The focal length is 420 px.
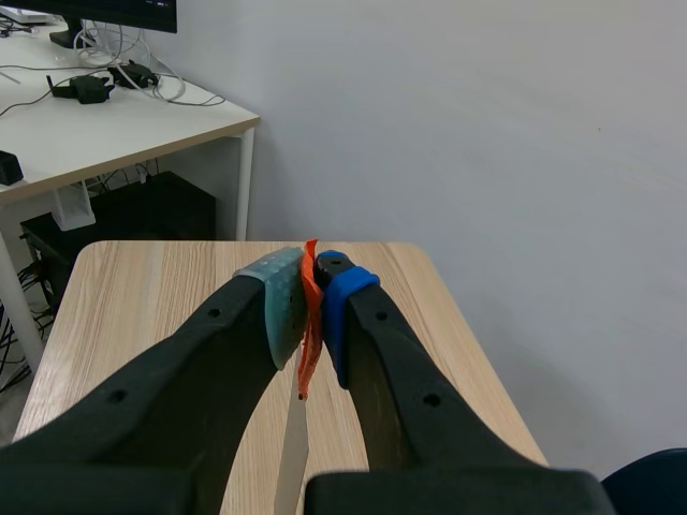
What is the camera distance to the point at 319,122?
3.329 ft

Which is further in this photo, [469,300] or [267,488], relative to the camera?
[469,300]

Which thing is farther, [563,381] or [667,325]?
[563,381]

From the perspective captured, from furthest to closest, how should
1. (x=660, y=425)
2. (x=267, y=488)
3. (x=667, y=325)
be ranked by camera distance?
(x=660, y=425) > (x=667, y=325) > (x=267, y=488)

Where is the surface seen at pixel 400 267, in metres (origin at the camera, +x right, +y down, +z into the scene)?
(0.093, 0.023, 0.779)

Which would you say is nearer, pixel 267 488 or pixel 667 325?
pixel 267 488

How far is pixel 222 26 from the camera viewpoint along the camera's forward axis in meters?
1.03

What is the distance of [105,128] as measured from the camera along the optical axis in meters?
0.88

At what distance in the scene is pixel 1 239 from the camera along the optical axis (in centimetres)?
70.6

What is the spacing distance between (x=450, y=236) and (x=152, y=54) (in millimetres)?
982

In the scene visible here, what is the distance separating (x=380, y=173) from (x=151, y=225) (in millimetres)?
576

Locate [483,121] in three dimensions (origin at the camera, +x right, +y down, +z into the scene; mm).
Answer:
(263, -264, 826)

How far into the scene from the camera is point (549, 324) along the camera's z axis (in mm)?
944

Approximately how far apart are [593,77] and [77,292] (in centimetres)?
86.9

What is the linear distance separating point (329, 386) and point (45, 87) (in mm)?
980

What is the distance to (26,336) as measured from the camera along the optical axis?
86.8 cm

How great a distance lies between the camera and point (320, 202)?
112.5 cm

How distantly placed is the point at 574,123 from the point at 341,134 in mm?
494

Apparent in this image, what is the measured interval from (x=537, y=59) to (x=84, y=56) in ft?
3.70

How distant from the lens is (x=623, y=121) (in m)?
0.71

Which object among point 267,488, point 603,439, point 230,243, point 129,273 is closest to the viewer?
point 267,488

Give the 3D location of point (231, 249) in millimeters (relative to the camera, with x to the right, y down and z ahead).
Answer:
(-199, -10, 704)

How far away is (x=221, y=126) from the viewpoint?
996mm
